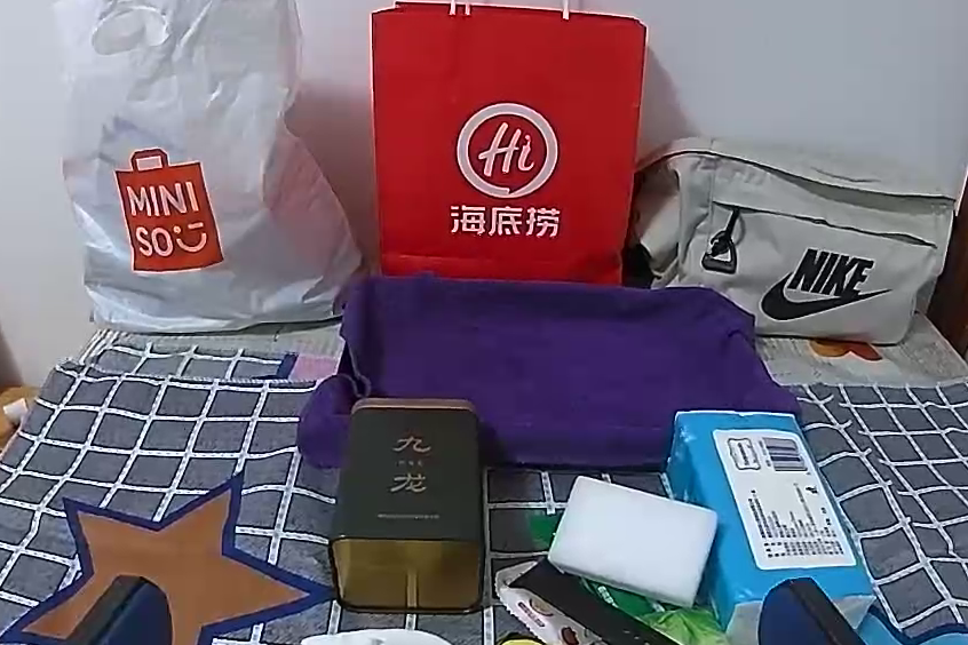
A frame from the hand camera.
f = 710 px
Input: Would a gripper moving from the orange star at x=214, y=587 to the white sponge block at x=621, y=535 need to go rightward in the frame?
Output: Yes
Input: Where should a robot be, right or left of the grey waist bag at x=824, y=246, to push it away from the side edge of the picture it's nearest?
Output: Right
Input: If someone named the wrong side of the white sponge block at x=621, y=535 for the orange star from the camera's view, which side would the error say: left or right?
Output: Right
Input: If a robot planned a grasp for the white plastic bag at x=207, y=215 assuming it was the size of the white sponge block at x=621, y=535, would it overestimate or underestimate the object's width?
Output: Underestimate
